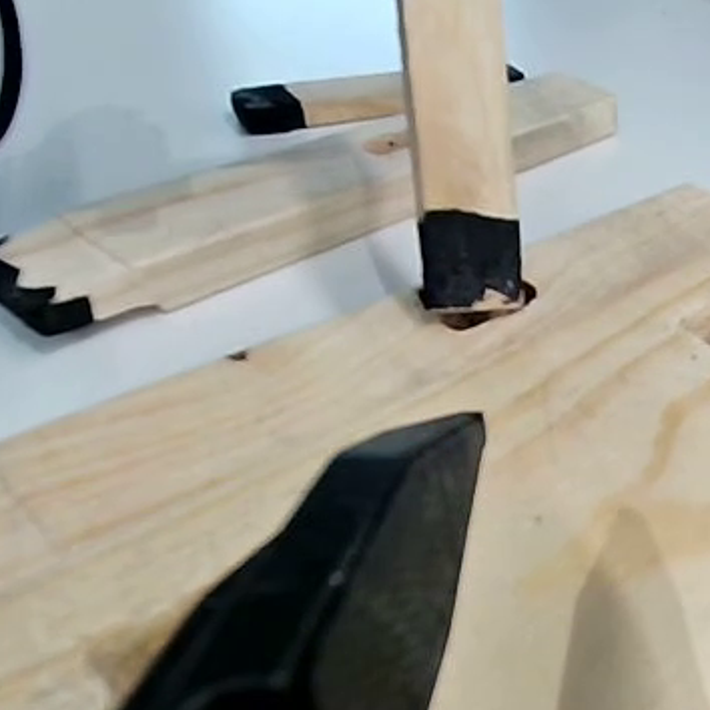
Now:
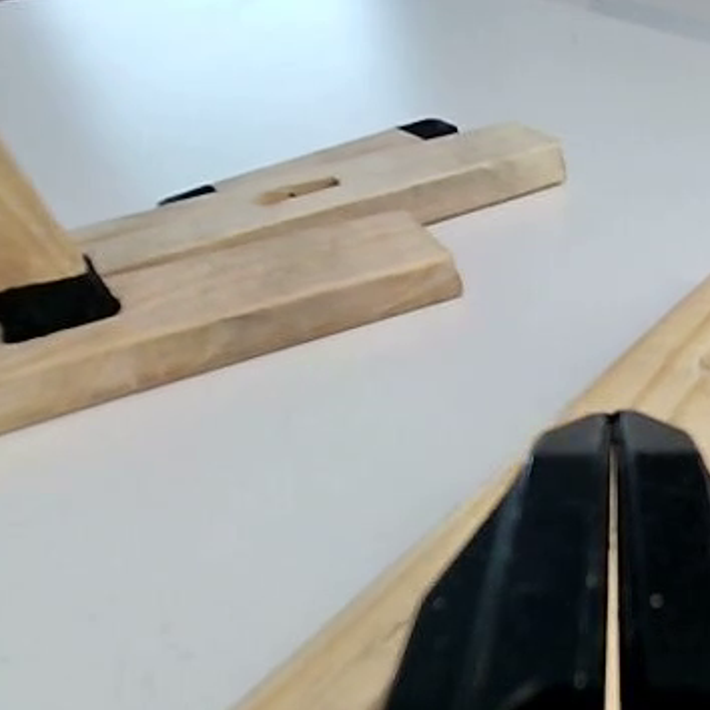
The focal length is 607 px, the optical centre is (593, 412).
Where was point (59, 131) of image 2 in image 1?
[162, 15]
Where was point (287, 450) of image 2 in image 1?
[288, 327]
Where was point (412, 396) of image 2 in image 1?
hidden
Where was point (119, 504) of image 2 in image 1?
[130, 340]
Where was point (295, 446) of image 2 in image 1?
[296, 325]
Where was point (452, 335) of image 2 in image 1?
hidden
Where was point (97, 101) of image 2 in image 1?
out of view
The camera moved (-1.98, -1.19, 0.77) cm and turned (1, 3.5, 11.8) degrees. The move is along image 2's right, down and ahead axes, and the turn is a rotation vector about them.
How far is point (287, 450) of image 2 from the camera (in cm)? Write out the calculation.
Same point in image 1: (288, 327)
Lens distortion: small
Without the rotation = (288, 327) rotated by (-1, -3.5, -11.8) degrees = (230, 405)
Shift in x = 230 − 287 = -57 px
Pixels from centre = 230 − 593 = -363 px
Depth = (focal length × move right − pixels from centre × move ahead) / shift = (607 × (-1.98) − (-363) × 0.77) / (-57) = (-1201.86 − (-279.51)) / (-57) = -922.35 / (-57) = 16.2 cm
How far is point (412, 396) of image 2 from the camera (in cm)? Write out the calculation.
Same point in image 1: hidden, so can't triangulate
Estimated depth ≈ 18.0 cm
